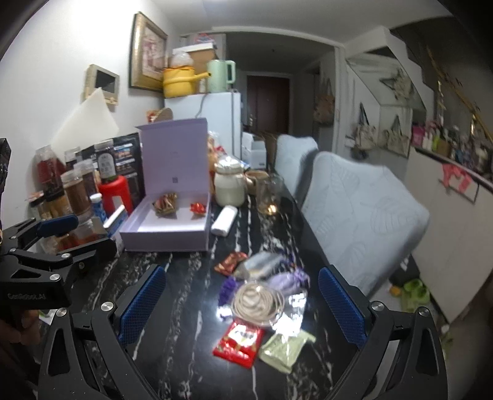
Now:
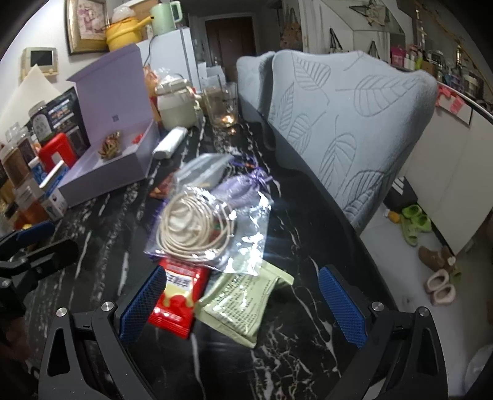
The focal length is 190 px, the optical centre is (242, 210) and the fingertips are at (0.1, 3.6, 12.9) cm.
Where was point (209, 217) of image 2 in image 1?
[270, 301]
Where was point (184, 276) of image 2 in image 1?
[250, 333]
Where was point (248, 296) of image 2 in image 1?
[289, 346]
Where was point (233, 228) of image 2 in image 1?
[283, 308]
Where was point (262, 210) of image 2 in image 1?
[301, 299]
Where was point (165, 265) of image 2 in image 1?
[236, 324]
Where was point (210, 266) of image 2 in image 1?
[268, 328]
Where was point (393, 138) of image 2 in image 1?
[389, 257]
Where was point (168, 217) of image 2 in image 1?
[241, 295]
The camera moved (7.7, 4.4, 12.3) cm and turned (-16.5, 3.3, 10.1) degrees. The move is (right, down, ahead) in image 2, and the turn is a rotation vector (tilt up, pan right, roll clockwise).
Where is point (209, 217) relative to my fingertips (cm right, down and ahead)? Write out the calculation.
In image 1: (270, 301)
Lens distortion: too large to triangulate
Depth ≈ 18.0 cm
Right of the camera = (x - centre x) * depth / focal length = (209 - 242) * 18.0 / 190 = -3.1 cm
Down from the camera = (y - centre y) * depth / focal length = (217 - 210) * 18.0 / 190 = 0.7 cm
Offset = (right, down, depth) - fingertips = (-3.1, 0.7, 18.0) - (0.1, 3.6, 12.9) = (-3.2, -2.9, 5.1) cm
Is that point where the fingertips would close? no
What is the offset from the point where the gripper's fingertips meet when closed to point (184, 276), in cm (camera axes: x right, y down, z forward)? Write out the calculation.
In image 1: (250, 333)
Lens distortion: too large to triangulate
Depth ≈ 16.3 cm
Right of the camera ≈ -5.4 cm
Down from the camera ≈ 6.2 cm
Offset = (right, down, depth) - fingertips = (-5.4, 6.2, 16.3) - (0.1, 3.6, 12.9) = (-5.5, 2.6, 3.4) cm
Is that point where the fingertips would close? no
